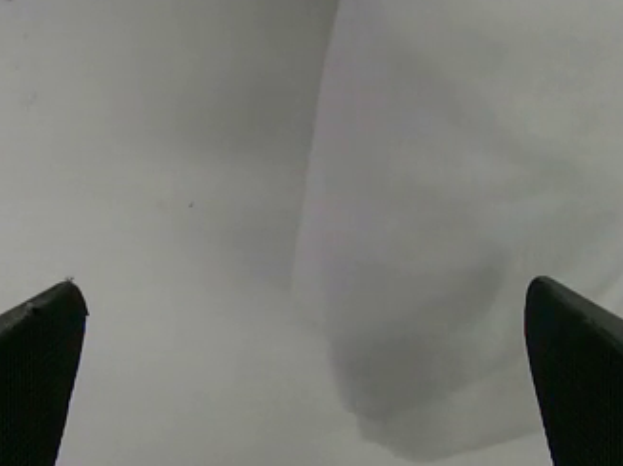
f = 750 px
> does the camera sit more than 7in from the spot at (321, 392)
yes
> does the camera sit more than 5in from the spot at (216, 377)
yes
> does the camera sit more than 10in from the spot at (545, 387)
no
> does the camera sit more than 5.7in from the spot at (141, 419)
yes
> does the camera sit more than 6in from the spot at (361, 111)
yes
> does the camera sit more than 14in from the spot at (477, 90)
no
